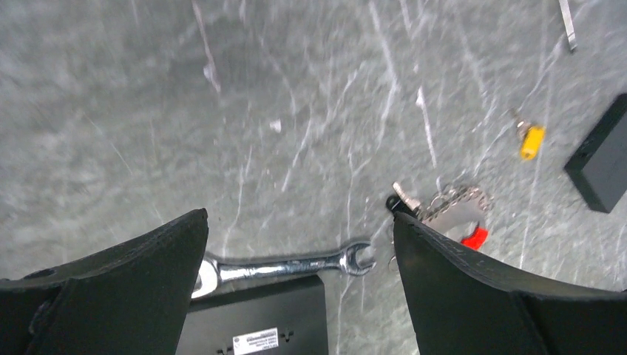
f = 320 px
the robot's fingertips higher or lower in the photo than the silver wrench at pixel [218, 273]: higher
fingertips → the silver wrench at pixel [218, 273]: 0.215 metres
